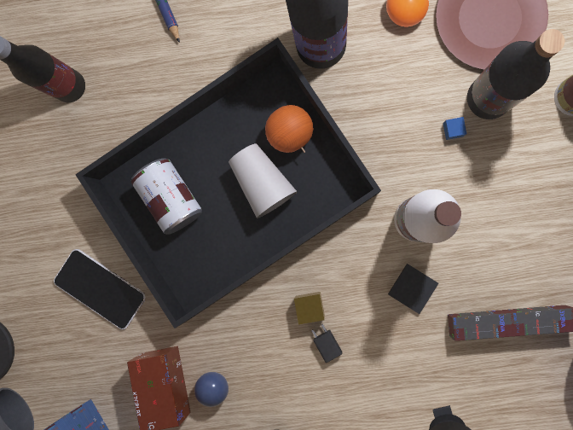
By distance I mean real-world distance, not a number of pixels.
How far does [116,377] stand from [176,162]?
389 mm

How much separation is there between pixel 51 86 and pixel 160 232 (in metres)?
0.295

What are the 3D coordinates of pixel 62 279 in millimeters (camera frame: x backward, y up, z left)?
(-1056, -112, 390)

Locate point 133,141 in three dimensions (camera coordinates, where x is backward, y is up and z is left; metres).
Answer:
(-0.984, 0.120, 0.250)

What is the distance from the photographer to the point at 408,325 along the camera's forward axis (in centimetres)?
101.1

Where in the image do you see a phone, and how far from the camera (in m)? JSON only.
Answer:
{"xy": [100, 288], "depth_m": 1.050}

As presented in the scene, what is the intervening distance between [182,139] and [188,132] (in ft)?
0.052

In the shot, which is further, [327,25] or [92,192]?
[92,192]

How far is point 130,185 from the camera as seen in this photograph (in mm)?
1057

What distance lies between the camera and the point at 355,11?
3.396ft

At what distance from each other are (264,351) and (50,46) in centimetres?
66.0

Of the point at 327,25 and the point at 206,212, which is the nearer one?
the point at 327,25

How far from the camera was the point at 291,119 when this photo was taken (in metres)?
0.956

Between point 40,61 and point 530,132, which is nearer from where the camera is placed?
point 40,61

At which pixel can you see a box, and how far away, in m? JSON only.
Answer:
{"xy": [512, 322], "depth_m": 0.950}

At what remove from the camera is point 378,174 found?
1.023m

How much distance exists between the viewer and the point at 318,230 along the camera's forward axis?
95.4 cm

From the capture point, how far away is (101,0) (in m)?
1.075

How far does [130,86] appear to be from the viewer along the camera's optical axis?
3.495ft
